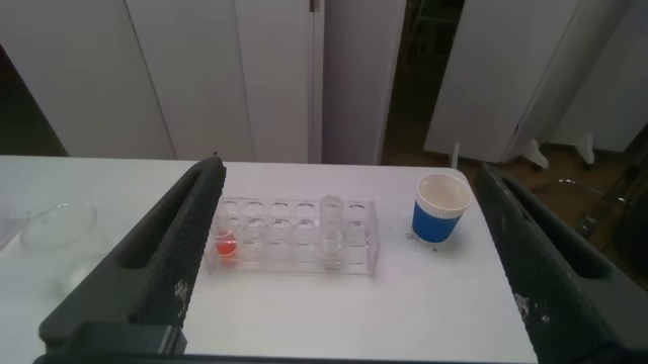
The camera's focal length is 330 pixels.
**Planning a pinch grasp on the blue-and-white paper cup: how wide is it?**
~63 millimetres.

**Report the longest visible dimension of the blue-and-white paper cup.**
~103 millimetres.

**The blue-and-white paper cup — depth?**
~487 millimetres.

